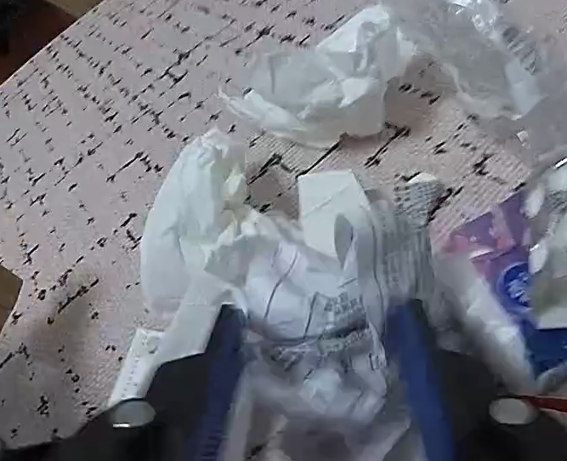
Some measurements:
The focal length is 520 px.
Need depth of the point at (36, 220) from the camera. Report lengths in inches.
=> around 11 inches
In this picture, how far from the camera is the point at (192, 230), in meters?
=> around 0.18 meters
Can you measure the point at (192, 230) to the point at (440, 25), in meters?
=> around 0.11 meters
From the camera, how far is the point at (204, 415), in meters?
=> around 0.08 meters
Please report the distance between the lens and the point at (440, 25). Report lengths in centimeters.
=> around 16 centimeters
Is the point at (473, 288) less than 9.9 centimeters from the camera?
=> no
